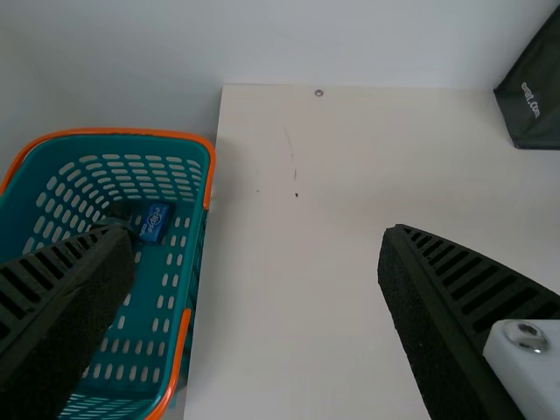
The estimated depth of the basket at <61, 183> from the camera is 512 mm.
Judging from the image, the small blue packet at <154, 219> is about 76 mm long.
